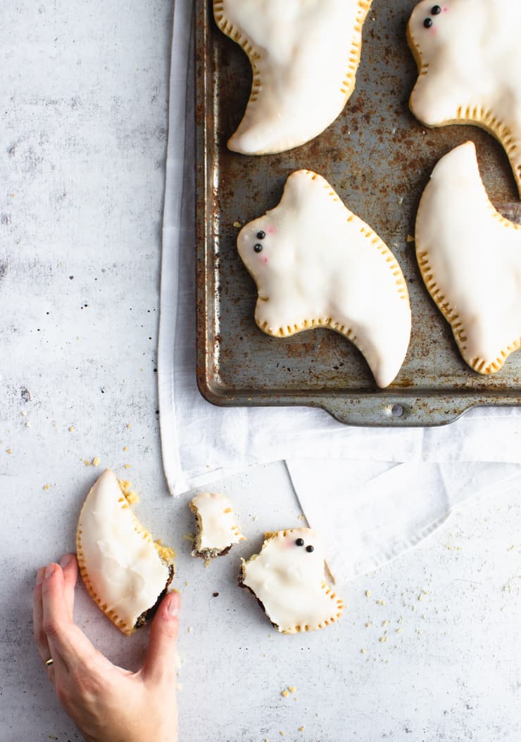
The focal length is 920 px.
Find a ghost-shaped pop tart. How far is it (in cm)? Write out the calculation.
Location: (328, 273)
Edge pixels: (271, 210), (402, 363)
Span in pixels = sqrt((402 - 271)^2 + (363 - 210)^2) = 201 px
Real span ≈ 13.0 cm
Distance from the camera = focal length * real span / span in pixels = 920 * 13.0 / 201 = 59.5 cm
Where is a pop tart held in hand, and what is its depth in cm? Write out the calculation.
Location: (120, 556)
Edge pixels: (98, 480), (141, 624)
Span in pixels = sqrt((141 - 98)^2 + (624 - 480)^2) = 150 px
Real span ≈ 10.4 cm
Distance from the camera = focal length * real span / span in pixels = 920 * 10.4 / 150 = 63.8 cm
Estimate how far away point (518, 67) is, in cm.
58.2
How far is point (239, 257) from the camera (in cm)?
61.1
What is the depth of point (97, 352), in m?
0.639
